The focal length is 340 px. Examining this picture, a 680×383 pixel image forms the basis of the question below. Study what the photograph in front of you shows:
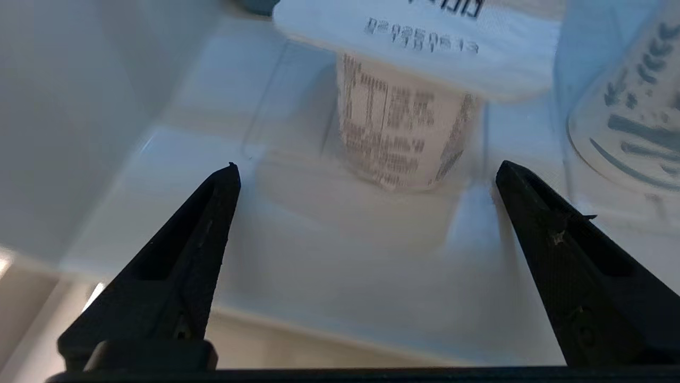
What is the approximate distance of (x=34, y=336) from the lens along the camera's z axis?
0.164m

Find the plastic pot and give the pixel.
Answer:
(404, 122)

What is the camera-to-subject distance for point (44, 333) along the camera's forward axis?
16.4 cm

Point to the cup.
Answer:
[632, 128]
